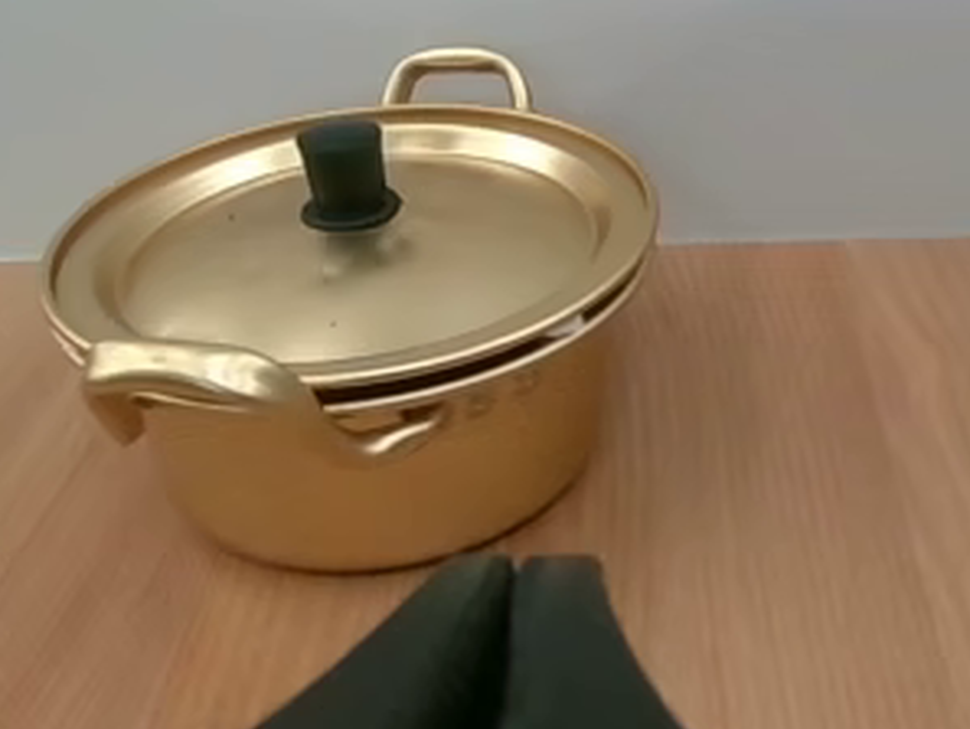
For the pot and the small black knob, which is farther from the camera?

the small black knob

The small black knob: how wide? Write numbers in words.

two centimetres

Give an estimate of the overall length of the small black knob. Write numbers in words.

three centimetres

